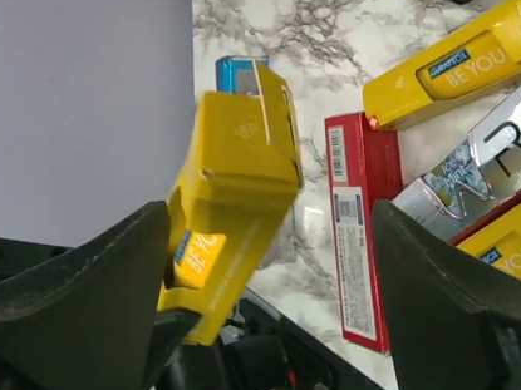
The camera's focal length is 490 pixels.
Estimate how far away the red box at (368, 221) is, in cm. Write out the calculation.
Physical size ~ 18.3 cm
Edge pixels: (359, 113), (381, 351)
Apparent size = sqrt((381 - 359)**2 + (351 - 113)**2) = 239 px
Distance from the camera = focal length * physical size / apparent size = 490 * 18.3 / 239 = 37.5 cm
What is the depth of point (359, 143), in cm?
37.9
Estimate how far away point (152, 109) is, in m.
0.740
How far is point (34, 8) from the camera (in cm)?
63.4
